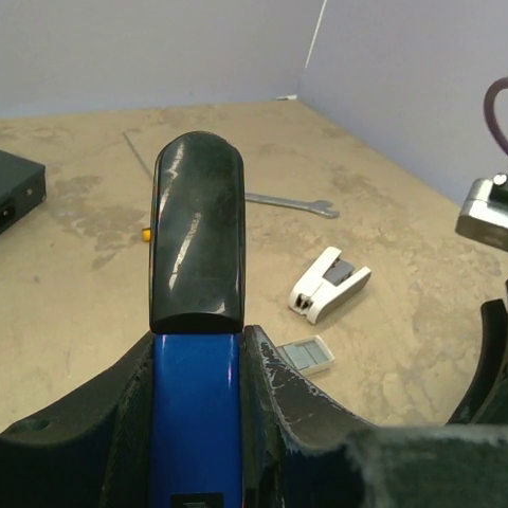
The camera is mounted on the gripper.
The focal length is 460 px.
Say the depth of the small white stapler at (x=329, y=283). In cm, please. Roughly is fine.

47 centimeters.

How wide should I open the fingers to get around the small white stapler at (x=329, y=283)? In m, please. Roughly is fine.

0.05 meters.

